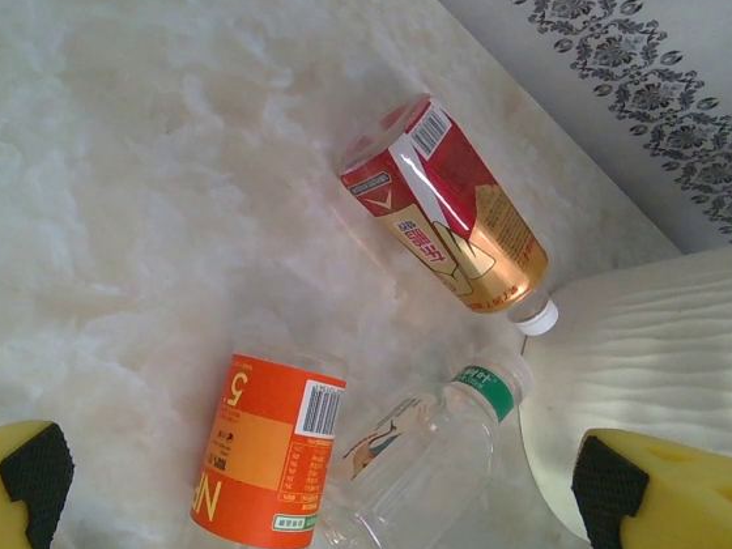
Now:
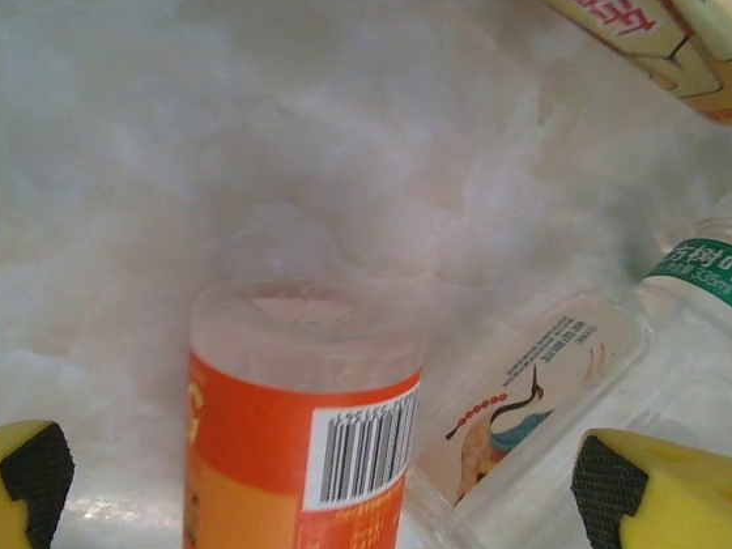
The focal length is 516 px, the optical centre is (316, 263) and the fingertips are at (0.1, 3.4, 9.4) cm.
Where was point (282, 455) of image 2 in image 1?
[289, 402]
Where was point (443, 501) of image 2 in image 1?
[344, 482]
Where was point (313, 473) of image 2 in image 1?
[302, 413]
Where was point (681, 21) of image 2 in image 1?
[454, 259]
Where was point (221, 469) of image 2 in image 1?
[252, 412]
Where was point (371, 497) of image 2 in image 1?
[323, 437]
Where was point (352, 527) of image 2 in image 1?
[313, 451]
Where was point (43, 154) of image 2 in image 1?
[159, 258]
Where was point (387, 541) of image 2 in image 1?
[323, 475]
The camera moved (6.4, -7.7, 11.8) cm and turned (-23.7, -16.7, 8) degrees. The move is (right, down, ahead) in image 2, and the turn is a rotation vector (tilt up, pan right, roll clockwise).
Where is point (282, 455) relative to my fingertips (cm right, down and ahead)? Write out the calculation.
Match in image 1: (289, 402)
Lens distortion: small
Corrected for the turn = (289, 402) rotated by (23.7, 16.7, -8) degrees = (447, 176)
Shift in y = 176 - 455 = -279 px
Pixels from centre = 176 - 263 = -87 px
Depth = (focal length * move down - pixels from centre * move ahead) / shift = (516 * (-7.7) - (-87) * 11.8) / (-279) = (-3973.2 - (-1026.6)) / (-279) = -2946.6 / (-279) = 10.6 cm
Right of the camera = (x - centre x) * depth / focal length = (282 - 316) * 10.6 / 516 = -0.7 cm
Down from the camera = (y - centre y) * depth / focal length = (455 - 263) * 10.6 / 516 = 3.9 cm
From the fingertips = (right, down, depth) - fingertips = (-0.7, 3.9, 10.6) - (0.1, 3.4, 9.4) = (-0.8, 0.5, 1.2) cm
Is that point where the fingertips would close? maybe
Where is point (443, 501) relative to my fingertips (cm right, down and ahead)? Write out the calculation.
Match in image 1: (344, 482)
Lens distortion: small
Corrected for the turn = (344, 482) rotated by (23.7, 16.7, -8) degrees = (510, 246)
Shift in y = 246 - 501 = -255 px
Pixels from centre = 246 - 263 = -17 px
Depth = (focal length * move down - pixels from centre * move ahead) / shift = (516 * (-7.7) - (-17) * 11.8) / (-255) = (-3973.2 - (-200.6)) / (-255) = -3772.6 / (-255) = 14.8 cm
Right of the camera = (x - centre x) * depth / focal length = (443 - 316) * 14.8 / 516 = 3.6 cm
Down from the camera = (y - centre y) * depth / focal length = (501 - 263) * 14.8 / 516 = 6.8 cm
From the fingertips = (right, down, depth) - fingertips = (3.6, 6.8, 14.8) - (0.1, 3.4, 9.4) = (3.5, 3.4, 5.4) cm
Is that point where the fingertips would close? no
